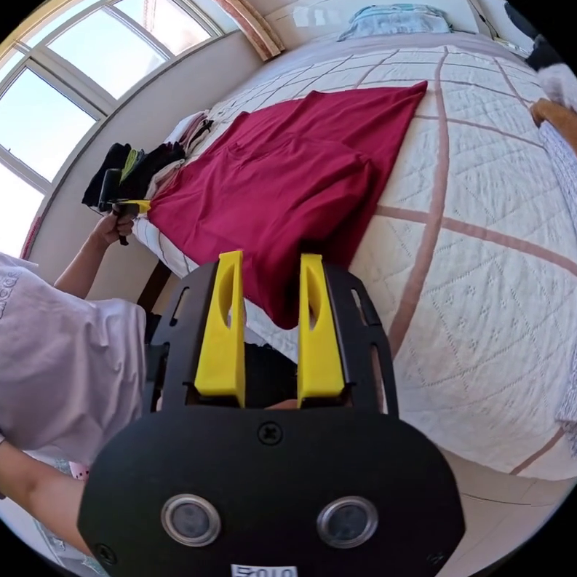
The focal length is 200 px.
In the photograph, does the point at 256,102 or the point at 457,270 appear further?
the point at 256,102

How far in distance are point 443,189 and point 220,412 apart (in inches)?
8.88

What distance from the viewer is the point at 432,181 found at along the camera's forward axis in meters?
0.152

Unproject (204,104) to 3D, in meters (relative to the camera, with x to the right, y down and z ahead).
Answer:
(-0.620, -1.408, 1.083)

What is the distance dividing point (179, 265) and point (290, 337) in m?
0.320

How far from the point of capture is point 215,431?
44 millimetres

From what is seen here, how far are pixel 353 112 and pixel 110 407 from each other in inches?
24.93

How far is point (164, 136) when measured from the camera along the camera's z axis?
40.11 inches

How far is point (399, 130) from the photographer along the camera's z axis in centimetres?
18.9

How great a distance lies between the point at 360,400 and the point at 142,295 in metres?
1.774

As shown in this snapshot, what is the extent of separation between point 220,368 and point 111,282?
66.99 inches

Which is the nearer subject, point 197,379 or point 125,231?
point 197,379

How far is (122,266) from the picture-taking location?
1.205 metres

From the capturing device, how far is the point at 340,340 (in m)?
0.076

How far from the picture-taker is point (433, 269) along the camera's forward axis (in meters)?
0.133

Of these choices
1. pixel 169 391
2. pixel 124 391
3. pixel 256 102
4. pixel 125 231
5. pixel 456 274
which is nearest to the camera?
pixel 169 391

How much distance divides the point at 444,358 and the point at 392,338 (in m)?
0.042

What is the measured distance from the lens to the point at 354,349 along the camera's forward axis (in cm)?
7.3

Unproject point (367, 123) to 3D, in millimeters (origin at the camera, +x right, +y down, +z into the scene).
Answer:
(111, -222, 211)

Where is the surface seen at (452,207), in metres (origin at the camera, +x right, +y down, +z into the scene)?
(0.144, -0.067, 0.135)

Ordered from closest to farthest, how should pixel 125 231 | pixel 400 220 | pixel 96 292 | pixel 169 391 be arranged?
pixel 169 391
pixel 400 220
pixel 125 231
pixel 96 292

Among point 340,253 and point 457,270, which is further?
point 340,253

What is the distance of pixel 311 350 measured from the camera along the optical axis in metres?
0.072
